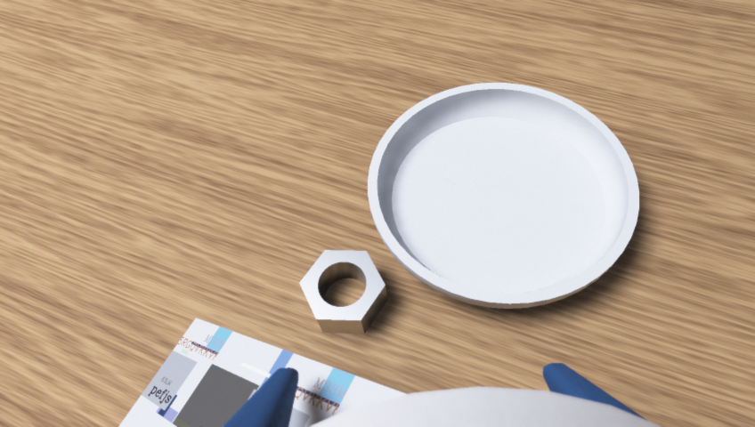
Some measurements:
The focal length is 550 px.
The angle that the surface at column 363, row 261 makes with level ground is 0°.
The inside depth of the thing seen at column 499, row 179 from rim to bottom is 1.2 centimeters.
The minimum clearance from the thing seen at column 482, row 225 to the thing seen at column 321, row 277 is 0.7 centimeters.
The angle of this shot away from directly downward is 32°.
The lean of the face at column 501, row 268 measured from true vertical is 90°.
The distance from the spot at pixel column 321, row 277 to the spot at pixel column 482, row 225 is 6.3 centimeters.
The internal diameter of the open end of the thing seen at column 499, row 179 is 9.0 centimeters.
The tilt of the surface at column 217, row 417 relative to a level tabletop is 31°.
